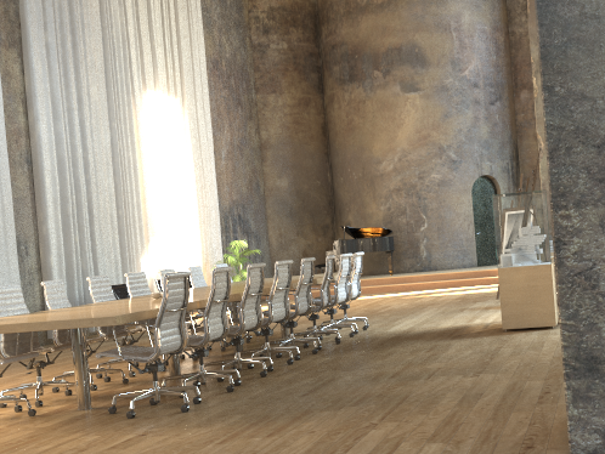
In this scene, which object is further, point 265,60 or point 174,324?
point 265,60

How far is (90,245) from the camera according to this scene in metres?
17.9

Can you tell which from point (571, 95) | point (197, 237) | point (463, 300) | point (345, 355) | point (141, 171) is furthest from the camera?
point (197, 237)

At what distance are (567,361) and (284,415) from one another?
2.57 m

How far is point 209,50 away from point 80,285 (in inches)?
359

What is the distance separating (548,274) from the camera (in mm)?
11714

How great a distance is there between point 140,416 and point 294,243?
66.9ft

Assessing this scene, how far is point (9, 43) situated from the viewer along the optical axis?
16.4 metres

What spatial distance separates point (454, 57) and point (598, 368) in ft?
73.1

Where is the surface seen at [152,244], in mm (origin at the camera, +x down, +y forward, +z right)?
(345, 20286, -2822)

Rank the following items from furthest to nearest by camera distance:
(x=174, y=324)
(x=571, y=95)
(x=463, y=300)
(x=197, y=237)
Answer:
(x=197, y=237), (x=463, y=300), (x=174, y=324), (x=571, y=95)

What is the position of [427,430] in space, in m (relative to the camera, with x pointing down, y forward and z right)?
(1.18, 6.10, 0.72)

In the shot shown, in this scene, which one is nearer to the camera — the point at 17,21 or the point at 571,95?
the point at 571,95

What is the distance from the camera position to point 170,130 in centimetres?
2163

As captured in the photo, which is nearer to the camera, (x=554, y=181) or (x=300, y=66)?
(x=554, y=181)

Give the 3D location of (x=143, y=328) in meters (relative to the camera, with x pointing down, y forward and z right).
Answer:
(1.01, 10.57, -1.56)

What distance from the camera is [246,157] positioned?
26675 mm

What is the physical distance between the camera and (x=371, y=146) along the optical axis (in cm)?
2709

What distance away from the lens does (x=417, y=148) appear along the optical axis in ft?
87.2

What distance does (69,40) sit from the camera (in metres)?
17.8

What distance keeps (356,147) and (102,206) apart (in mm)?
10325

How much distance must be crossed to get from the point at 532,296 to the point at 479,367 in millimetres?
3119

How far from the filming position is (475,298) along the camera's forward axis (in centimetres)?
1900
